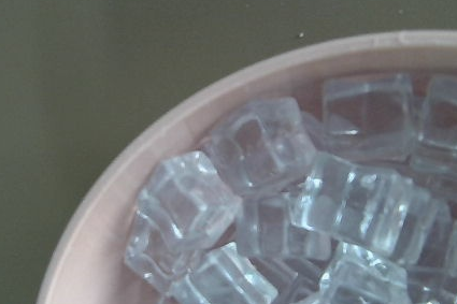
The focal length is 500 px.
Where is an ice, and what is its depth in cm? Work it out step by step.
Position in the image: (261, 150)
Edge pixels: (218, 171), (302, 125)
Size in the image = sqrt((302 - 218)^2 + (171 - 125)^2) = 96 px
True size ≈ 2.9 cm
Distance from the camera = focal length * true size / size in the image = 500 * 2.9 / 96 = 15.1 cm
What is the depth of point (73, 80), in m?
0.24
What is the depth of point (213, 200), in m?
0.15
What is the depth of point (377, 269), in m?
0.15
